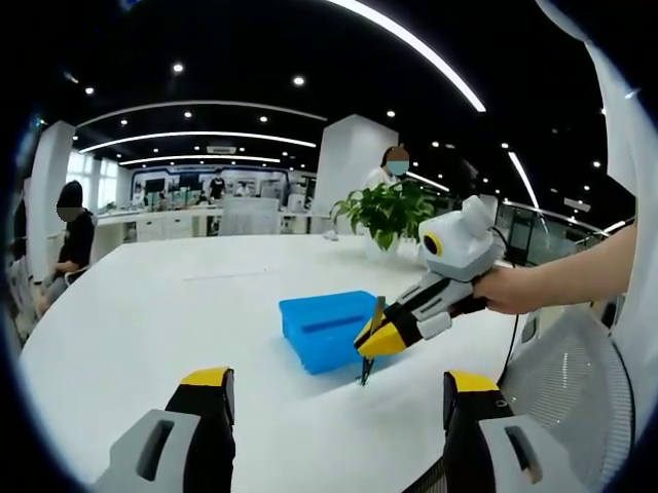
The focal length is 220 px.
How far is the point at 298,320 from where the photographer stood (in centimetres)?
33.7

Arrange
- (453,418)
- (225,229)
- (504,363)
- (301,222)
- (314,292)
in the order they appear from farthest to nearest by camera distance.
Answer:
(301,222)
(225,229)
(314,292)
(504,363)
(453,418)

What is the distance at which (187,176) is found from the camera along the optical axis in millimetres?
3783

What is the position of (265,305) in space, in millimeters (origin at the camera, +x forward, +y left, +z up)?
(409, 148, -77)

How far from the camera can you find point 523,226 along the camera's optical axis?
12.576 ft

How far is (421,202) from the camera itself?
2.459 feet

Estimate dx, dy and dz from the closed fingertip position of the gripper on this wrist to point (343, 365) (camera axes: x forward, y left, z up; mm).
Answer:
(156, -1, -74)

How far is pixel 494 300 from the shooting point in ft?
0.649

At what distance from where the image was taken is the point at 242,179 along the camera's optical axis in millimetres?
4266

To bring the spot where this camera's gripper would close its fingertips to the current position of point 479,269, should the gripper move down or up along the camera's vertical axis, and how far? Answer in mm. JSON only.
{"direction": "up", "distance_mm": 56}

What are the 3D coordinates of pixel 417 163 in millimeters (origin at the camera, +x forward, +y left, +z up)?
(4101, -1669, 2227)

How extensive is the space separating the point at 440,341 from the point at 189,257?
771mm

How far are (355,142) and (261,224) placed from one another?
2.065 meters

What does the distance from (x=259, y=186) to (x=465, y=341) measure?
4.972m

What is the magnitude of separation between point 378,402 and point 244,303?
31.3 cm

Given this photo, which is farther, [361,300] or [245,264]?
[245,264]

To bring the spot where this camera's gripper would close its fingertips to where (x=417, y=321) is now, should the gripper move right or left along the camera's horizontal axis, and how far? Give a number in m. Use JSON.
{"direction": "right", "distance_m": 0.071}

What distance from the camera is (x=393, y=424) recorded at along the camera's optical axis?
184mm

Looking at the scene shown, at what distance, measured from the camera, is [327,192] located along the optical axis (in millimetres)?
3281

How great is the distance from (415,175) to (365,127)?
188.8 cm

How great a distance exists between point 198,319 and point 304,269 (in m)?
0.372

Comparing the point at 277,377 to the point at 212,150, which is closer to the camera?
the point at 277,377

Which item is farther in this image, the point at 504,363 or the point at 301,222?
the point at 301,222

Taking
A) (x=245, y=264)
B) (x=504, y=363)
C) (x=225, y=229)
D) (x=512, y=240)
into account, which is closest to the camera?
(x=504, y=363)

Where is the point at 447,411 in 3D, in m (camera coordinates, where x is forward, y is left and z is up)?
(0.076, -0.050, -0.068)

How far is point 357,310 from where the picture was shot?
0.398m

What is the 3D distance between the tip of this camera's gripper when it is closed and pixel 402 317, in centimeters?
11.2
